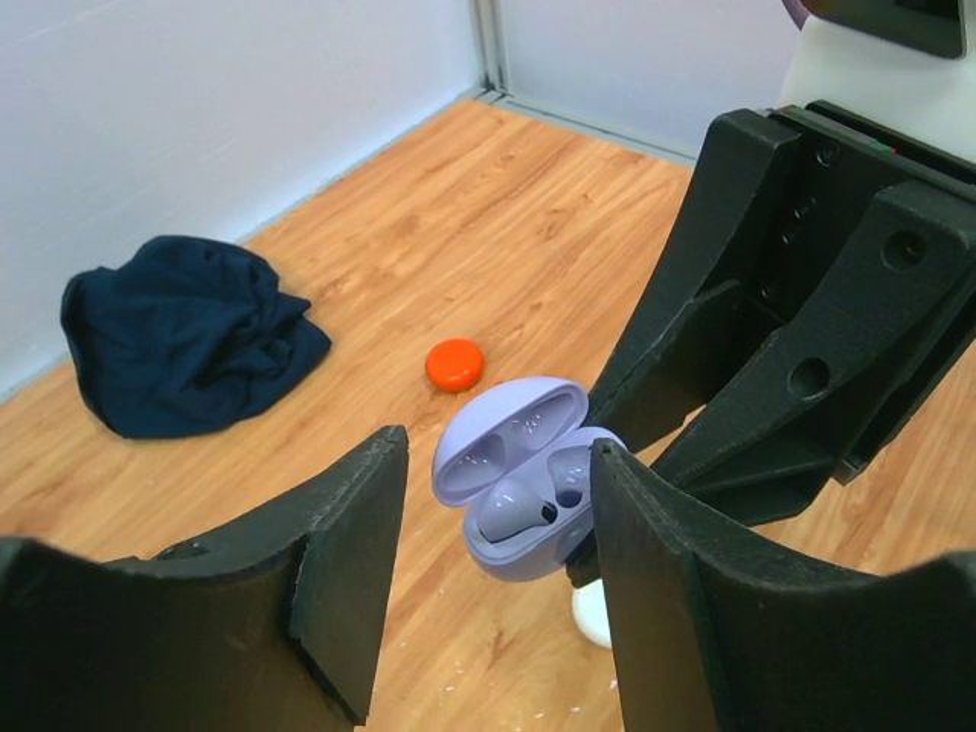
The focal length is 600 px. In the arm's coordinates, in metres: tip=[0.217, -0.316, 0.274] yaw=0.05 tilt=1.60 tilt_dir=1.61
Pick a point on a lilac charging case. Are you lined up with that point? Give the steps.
Lilac charging case: at (520, 430)
Going straight down, the gripper lands at: (494, 445)
Gap right in the image ≈ 0.006 m
Gap up in the image ≈ 0.006 m
Image right, in the arm's axes = (cos(yaw), sin(yaw)) = (cos(0.05), sin(0.05)) = (0.999, 0.050)
Image up, in the arm's axes = (-sin(yaw), cos(yaw)) = (-0.050, 0.999)
Move = gap right × image right + gap up × image up = 0.006 × (0.999, 0.050) + 0.006 × (-0.050, 0.999) = (0.006, 0.006) m
Goal = tip + move = (0.217, -0.316) + (0.006, 0.006) = (0.223, -0.310) m
Length of the move = √(0.006² + 0.006²) = 0.008 m
Lined up (within 0.02 m)? 0.008 < 0.02, so yes
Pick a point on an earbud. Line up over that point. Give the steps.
Earbud: at (513, 510)
Going straight down, the gripper lands at: (494, 445)
Gap right in the image ≈ 0.003 m
Gap up in the image ≈ -0.014 m
Image right, in the arm's axes = (cos(yaw), sin(yaw)) = (cos(0.05), sin(0.05)) = (0.999, 0.050)
Image up, in the arm's axes = (-sin(yaw), cos(yaw)) = (-0.050, 0.999)
Move = gap right × image right + gap up × image up = 0.003 × (0.999, 0.050) + (-0.014) × (-0.050, 0.999) = (0.004, -0.014) m
Goal = tip + move = (0.217, -0.316) + (0.004, -0.014) = (0.221, -0.330) m
Length of the move = √(0.004² + (-0.014)²) = 0.015 m
Lined up before the move (within 0.02 m)? 0.015 < 0.02, so yes
